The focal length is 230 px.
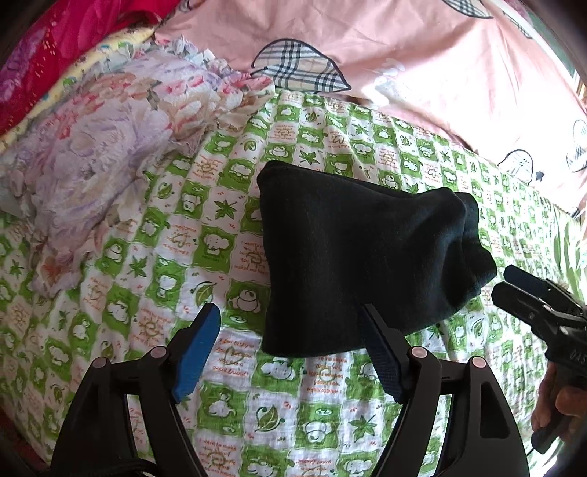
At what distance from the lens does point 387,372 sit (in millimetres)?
72

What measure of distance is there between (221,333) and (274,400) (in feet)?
0.241

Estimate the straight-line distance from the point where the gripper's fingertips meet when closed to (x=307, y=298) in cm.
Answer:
2.2

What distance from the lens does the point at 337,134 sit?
0.286m

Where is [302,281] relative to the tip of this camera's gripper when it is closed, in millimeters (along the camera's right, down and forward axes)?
(9, -12, 21)

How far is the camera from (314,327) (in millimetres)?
144

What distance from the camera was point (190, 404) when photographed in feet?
0.462

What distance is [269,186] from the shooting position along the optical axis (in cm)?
18.3

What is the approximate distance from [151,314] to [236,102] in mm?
326

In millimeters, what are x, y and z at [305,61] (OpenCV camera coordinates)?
(27, -309, 283)

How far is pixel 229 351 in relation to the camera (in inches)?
6.73

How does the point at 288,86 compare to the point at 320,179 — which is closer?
the point at 320,179

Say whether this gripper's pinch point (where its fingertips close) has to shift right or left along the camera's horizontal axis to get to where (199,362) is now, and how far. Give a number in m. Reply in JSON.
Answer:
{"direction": "left", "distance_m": 0.036}

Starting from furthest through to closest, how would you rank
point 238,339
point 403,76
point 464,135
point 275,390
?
1. point 464,135
2. point 403,76
3. point 238,339
4. point 275,390

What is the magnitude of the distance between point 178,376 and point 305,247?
119mm

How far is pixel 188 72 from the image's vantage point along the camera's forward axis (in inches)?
9.83

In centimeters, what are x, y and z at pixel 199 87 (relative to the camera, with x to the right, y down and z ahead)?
(-13.4, -24.0, 25.9)

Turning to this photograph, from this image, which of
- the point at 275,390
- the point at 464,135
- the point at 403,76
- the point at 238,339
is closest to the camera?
the point at 275,390

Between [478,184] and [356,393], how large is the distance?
1.335 ft

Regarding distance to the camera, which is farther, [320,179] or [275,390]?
[320,179]

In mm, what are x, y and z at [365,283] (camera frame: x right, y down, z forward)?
(58, 28, 163)

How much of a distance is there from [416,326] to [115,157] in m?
0.348

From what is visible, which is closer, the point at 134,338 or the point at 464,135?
the point at 134,338

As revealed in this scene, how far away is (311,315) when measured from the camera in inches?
5.74

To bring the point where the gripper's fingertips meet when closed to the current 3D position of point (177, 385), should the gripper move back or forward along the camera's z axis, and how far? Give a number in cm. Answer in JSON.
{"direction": "back", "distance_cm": 7.2}

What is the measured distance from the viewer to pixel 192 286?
0.195m

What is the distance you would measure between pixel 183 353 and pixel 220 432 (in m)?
0.127
